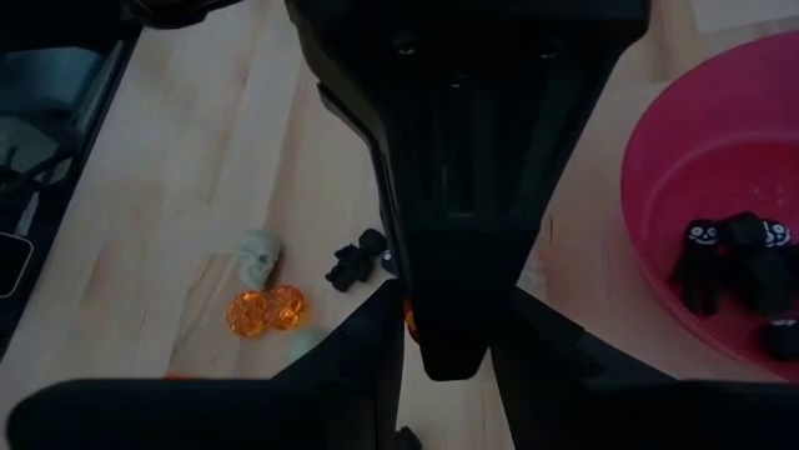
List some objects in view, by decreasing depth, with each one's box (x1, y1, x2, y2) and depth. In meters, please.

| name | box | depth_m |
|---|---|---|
| white skull | [238, 230, 281, 290] | 0.217 |
| orange faceted bead | [226, 291, 271, 338] | 0.213 |
| orange faceted bead | [266, 285, 308, 330] | 0.206 |
| black skeleton figurine | [325, 229, 387, 292] | 0.201 |
| pink bowl | [622, 32, 799, 381] | 0.168 |
| black skeleton figurine | [670, 220, 723, 316] | 0.148 |

